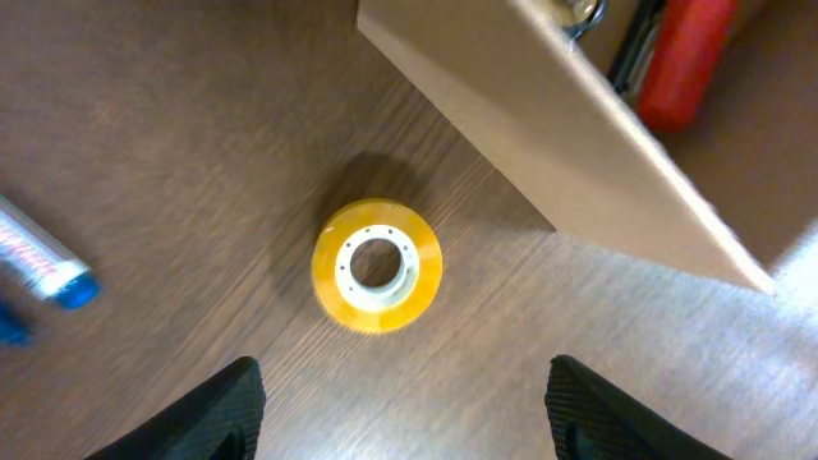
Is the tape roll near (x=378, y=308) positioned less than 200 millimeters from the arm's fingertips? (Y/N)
Y.
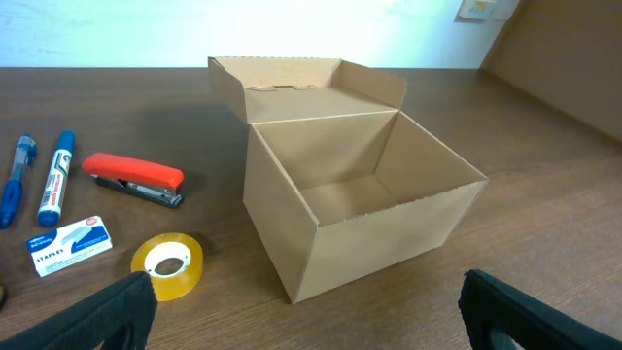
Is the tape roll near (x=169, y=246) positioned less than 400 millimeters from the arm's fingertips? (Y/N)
Y.
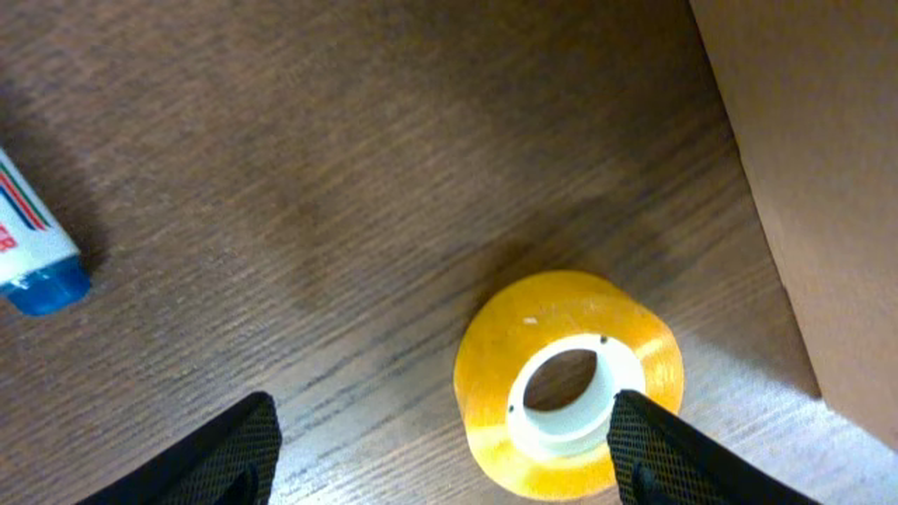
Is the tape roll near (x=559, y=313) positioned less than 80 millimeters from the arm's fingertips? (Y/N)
Y.
